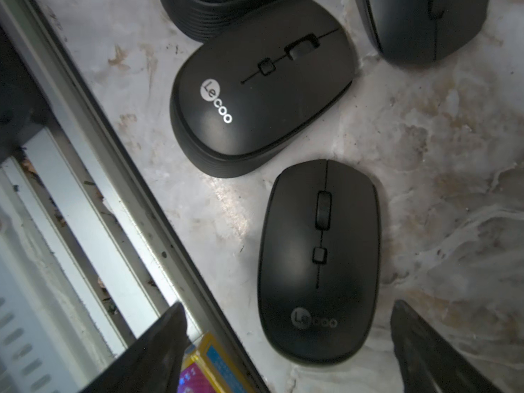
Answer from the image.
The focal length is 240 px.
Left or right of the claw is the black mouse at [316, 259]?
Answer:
Right
